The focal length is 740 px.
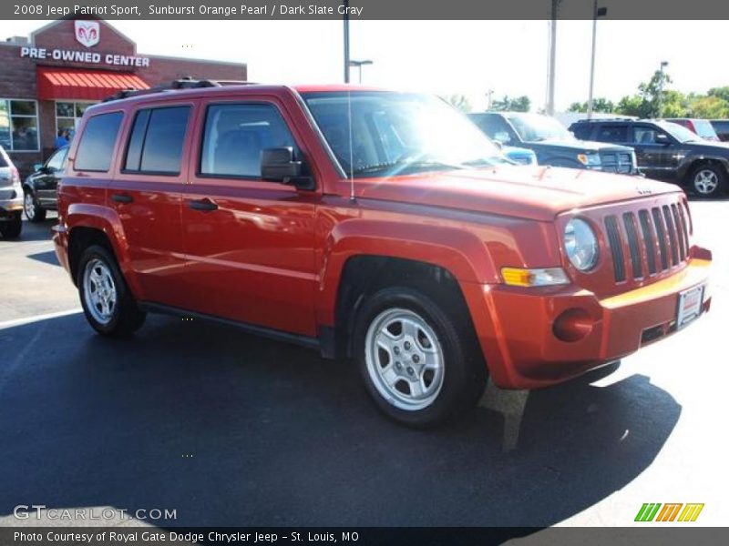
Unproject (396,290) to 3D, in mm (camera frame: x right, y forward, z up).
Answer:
(179, 4117, -99)

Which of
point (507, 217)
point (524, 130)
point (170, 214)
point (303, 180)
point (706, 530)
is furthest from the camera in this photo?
point (524, 130)

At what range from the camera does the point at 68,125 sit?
1142 inches

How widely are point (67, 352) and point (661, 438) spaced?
14.6ft

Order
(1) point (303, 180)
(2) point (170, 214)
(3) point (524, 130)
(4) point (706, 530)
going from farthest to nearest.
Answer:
(3) point (524, 130)
(2) point (170, 214)
(1) point (303, 180)
(4) point (706, 530)

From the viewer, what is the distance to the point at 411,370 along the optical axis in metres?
4.21

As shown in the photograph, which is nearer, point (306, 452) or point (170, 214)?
point (306, 452)

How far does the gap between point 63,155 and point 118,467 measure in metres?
12.7

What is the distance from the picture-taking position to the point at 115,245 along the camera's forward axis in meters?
5.99

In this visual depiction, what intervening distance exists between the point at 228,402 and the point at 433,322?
1556 mm

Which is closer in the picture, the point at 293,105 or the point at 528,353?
the point at 528,353

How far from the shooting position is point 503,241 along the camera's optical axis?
12.0 ft

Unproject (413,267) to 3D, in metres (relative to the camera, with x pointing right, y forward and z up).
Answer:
(0.27, 4.18, 0.03)

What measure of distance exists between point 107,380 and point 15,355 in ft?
3.86

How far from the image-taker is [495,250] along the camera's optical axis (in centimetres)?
368

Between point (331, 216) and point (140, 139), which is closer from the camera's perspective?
point (331, 216)

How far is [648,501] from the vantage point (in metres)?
3.34

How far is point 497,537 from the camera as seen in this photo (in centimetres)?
311

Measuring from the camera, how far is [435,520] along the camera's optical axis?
3225mm

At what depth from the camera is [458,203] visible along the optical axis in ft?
12.7

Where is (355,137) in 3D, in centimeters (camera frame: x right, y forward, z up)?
(-5, 471, 86)

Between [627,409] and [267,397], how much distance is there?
2.23 meters

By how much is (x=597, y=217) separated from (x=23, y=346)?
4.73 m
